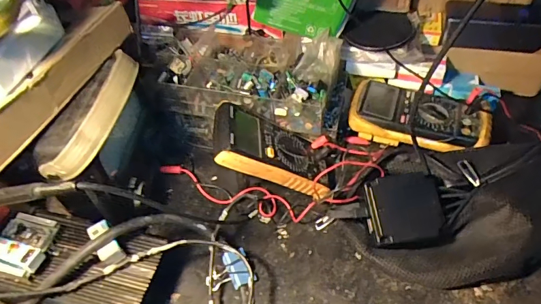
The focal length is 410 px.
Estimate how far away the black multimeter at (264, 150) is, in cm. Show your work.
Edge pixels: (212, 138), (326, 178)
Actual size ≈ 15.1 cm
Size in pixels = √((326 − 212)² + (178 − 138)²) = 121 px
Depth = focal length × actual size ÷ size in pixels = 410 × 15.1 ÷ 121 = 51.2 cm
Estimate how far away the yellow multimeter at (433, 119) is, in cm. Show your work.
Edge pixels: (350, 104), (490, 140)
Actual size ≈ 20.4 cm
Size in pixels = √((490 − 350)² + (140 − 104)²) = 145 px
Depth = focal length × actual size ÷ size in pixels = 410 × 20.4 ÷ 145 = 57.7 cm
